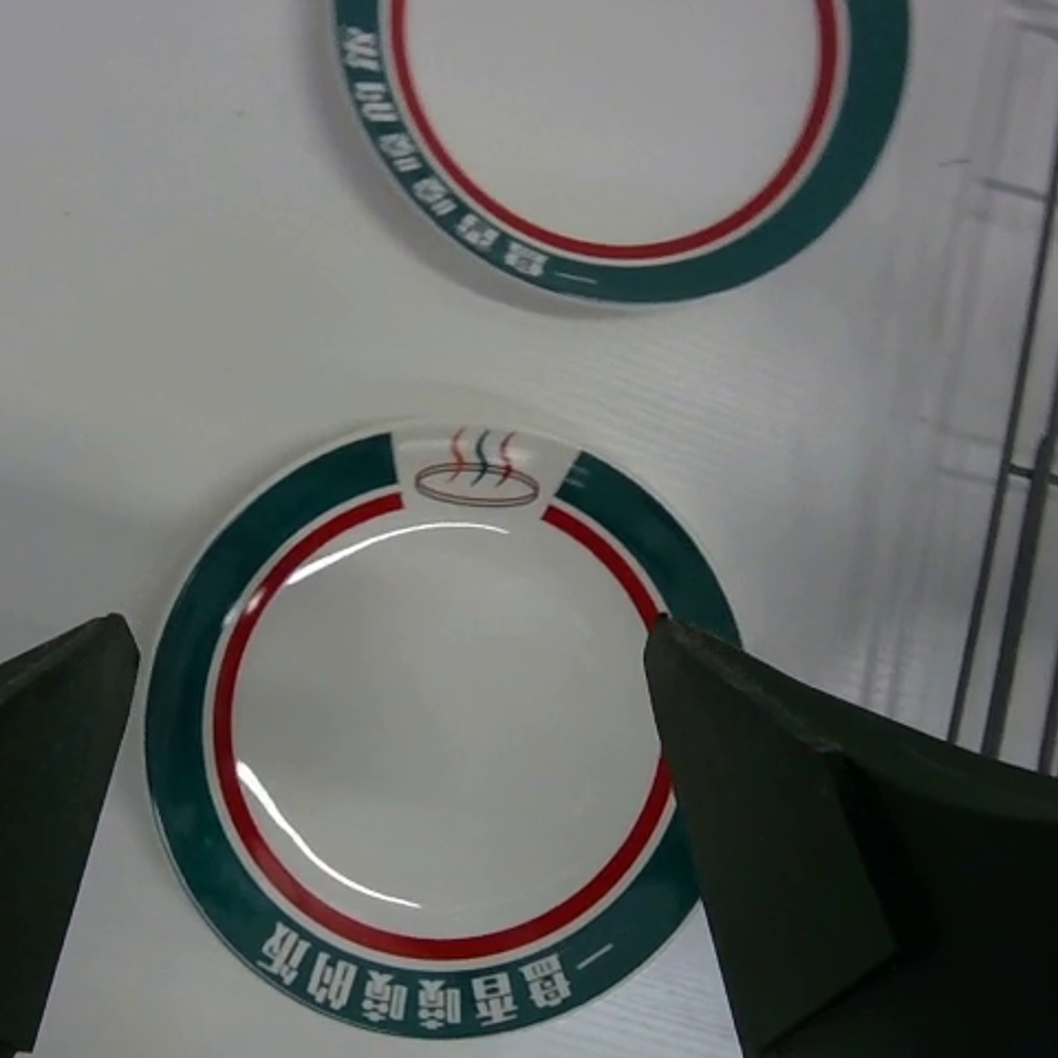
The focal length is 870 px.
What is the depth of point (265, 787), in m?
0.284
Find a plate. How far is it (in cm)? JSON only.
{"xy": [609, 148], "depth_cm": 29.8}
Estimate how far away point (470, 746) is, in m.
0.291
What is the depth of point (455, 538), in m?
0.292
